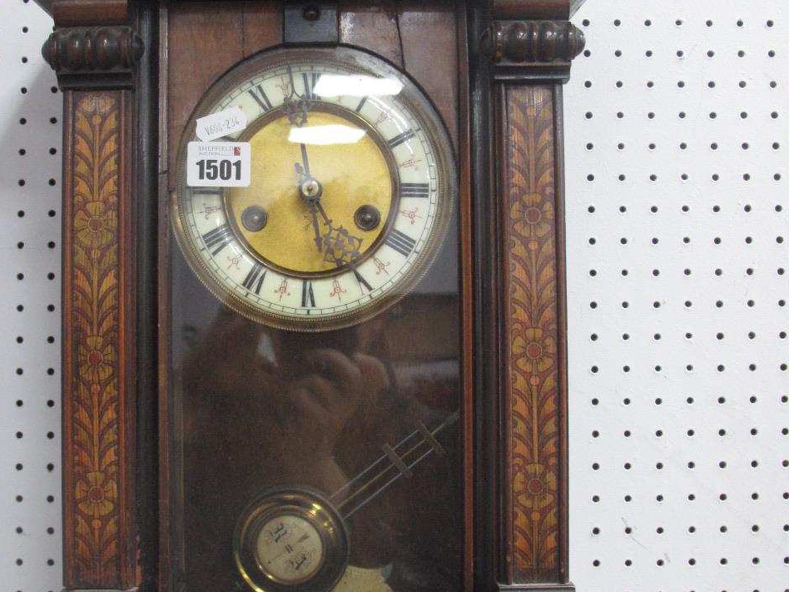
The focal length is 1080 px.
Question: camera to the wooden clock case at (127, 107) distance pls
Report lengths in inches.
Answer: 24.8 in.

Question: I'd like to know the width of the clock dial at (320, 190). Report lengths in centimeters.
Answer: 16.4 cm.

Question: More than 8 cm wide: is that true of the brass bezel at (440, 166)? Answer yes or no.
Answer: Yes.

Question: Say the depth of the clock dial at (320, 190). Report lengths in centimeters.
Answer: 64.4 cm.

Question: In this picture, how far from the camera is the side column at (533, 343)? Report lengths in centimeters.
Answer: 62.0 cm.

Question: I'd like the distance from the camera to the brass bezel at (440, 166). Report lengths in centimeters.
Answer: 64.3 cm.

